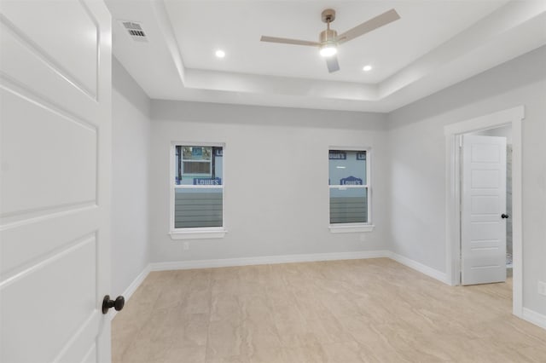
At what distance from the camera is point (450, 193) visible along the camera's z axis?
11.7 feet

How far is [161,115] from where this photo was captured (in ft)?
13.6

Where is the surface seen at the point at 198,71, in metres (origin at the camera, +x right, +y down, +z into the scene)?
(-1.04, -1.54, 3.63)

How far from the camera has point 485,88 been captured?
10.1 ft

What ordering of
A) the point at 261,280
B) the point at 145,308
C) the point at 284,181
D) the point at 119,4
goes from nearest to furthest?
the point at 119,4, the point at 145,308, the point at 261,280, the point at 284,181

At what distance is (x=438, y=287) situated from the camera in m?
3.44

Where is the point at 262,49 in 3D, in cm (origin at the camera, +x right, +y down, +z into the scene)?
(-13, -158, 312)

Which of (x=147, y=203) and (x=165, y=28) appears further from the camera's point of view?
(x=147, y=203)

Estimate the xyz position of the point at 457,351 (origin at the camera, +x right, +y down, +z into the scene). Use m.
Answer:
(1.51, 1.39, 2.13)

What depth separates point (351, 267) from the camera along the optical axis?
4227mm

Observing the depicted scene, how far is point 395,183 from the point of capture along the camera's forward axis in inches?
183

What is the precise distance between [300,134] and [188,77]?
6.62ft

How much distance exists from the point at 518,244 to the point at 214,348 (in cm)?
316

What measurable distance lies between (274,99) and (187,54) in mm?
1406

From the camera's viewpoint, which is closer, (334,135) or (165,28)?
(165,28)

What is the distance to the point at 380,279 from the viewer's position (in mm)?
3709

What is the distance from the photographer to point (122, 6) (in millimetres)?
1974

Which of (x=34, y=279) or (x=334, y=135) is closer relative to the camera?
(x=34, y=279)

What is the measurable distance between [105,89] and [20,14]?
0.53 metres

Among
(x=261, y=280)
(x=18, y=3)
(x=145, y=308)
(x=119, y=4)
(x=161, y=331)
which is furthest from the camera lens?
(x=261, y=280)

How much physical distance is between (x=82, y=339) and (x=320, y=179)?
410 cm

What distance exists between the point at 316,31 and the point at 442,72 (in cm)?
166

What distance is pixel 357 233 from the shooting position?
4773mm
